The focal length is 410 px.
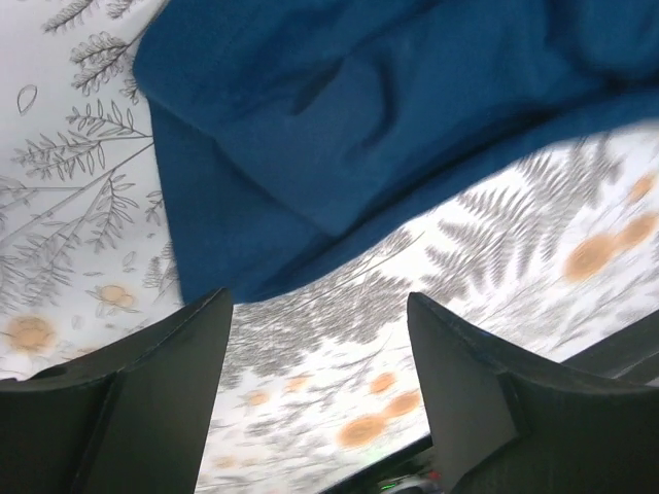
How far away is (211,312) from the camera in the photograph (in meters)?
0.125

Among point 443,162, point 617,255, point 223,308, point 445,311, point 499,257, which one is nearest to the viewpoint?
point 445,311

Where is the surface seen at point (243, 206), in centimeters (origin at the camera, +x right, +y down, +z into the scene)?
(-3.6, -2.1, 18.7)

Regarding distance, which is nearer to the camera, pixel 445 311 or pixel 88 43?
pixel 445 311

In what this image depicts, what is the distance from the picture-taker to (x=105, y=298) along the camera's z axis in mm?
198

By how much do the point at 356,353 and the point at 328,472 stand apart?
143mm

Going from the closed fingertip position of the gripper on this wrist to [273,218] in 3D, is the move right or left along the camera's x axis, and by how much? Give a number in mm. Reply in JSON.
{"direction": "left", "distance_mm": 22}

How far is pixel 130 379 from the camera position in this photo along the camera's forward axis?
0.073 m

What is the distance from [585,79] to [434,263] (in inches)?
4.74

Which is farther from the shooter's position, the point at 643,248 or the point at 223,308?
the point at 643,248

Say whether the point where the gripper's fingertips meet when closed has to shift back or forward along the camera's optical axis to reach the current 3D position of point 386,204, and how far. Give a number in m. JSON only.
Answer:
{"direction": "forward", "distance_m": 0.050}

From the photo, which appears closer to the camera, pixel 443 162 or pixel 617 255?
pixel 443 162

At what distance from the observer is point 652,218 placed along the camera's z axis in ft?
0.941

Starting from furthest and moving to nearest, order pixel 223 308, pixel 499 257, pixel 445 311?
pixel 499 257, pixel 223 308, pixel 445 311

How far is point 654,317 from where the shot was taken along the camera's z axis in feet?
1.201

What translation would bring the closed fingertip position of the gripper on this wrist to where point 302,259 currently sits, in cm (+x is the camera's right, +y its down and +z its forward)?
(-0.9, -1.3, 6.3)

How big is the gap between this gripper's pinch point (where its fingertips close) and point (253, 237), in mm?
63

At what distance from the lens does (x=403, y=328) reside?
0.894ft

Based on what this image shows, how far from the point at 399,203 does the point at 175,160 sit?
105mm

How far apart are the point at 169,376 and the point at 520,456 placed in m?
0.072

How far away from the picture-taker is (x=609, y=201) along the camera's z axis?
26.4 cm

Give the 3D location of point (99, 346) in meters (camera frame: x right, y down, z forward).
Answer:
(-0.117, 0.051, 0.212)

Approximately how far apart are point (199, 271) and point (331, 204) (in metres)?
0.073

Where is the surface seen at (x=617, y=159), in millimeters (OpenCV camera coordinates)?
(182, -57, 246)

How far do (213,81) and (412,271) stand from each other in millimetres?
157

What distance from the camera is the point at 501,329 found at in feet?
1.001

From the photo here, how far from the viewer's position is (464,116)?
0.185 m
